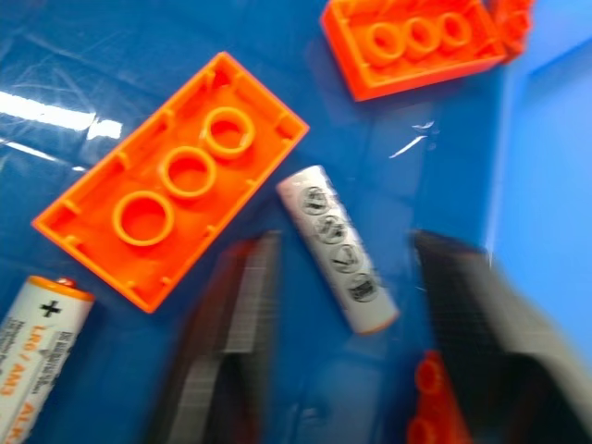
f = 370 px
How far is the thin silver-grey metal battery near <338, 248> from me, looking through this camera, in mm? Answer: 108 millimetres
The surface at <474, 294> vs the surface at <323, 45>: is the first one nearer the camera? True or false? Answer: true
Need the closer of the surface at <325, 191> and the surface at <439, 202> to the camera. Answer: the surface at <325, 191>
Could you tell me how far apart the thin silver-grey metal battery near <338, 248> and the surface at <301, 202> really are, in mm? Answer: 18 millimetres
